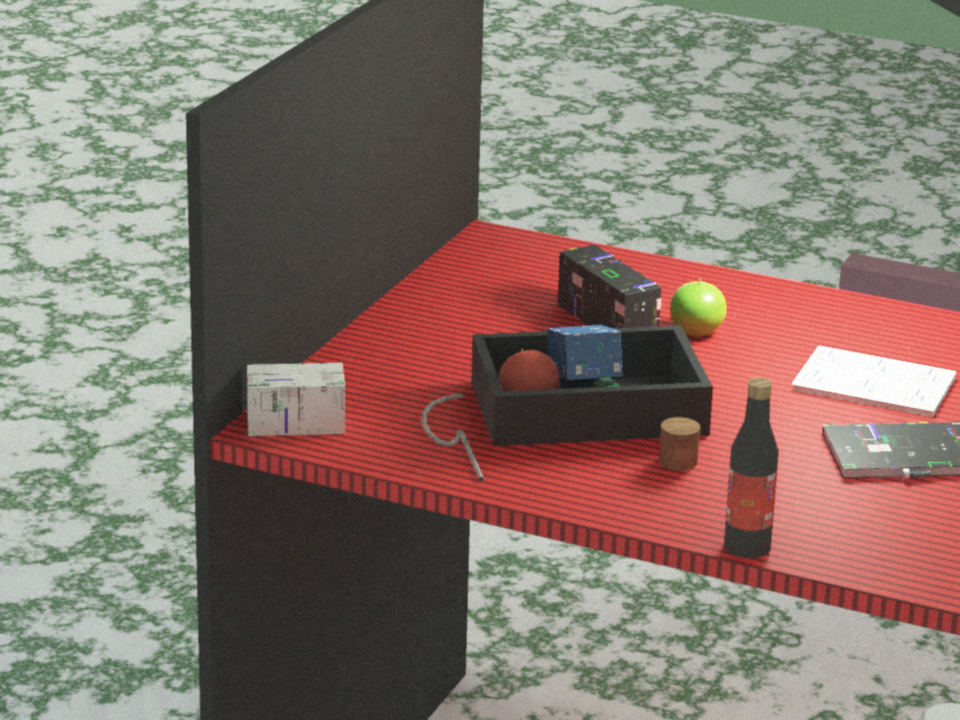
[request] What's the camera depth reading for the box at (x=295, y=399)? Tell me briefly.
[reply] Its depth is about 3.58 metres.
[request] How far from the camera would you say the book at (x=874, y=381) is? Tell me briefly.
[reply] 3.77 metres from the camera.
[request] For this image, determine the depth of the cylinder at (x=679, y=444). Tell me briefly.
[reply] Roughly 3.52 metres.
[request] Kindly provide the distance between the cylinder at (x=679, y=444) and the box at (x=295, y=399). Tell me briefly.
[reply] ~0.52 metres
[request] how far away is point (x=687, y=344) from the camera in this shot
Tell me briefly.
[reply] Close to 3.72 metres.
